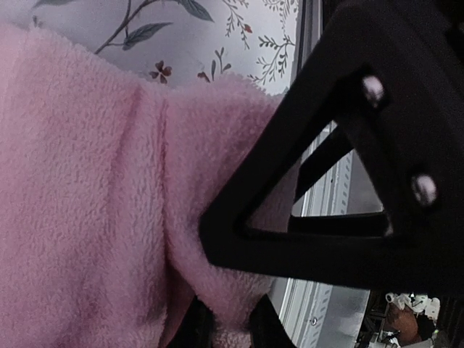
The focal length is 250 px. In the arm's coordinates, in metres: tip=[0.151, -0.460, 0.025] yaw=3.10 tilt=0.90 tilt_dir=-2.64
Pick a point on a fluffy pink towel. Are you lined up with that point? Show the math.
Fluffy pink towel: at (114, 159)
Going straight down, the gripper lands at: (191, 276)
Error right in the image ≈ -0.036 m
Error up in the image ≈ 0.057 m
Image right, in the arm's axes = (cos(yaw), sin(yaw)) = (cos(3.10), sin(3.10)) = (-0.999, 0.042)
Image up, in the arm's axes = (-sin(yaw), cos(yaw)) = (-0.042, -0.999)
Move = error right × image right + error up × image up = -0.036 × (-0.999, 0.042) + 0.057 × (-0.042, -0.999) = (0.034, -0.058) m
Goal = tip + move = (0.151, -0.460) + (0.034, -0.058) = (0.185, -0.518) m
Length of the move = √(0.034² + (-0.058)²) = 0.067 m
Lined up (within 0.02 m)? 0.067 ≥ 0.02, so no
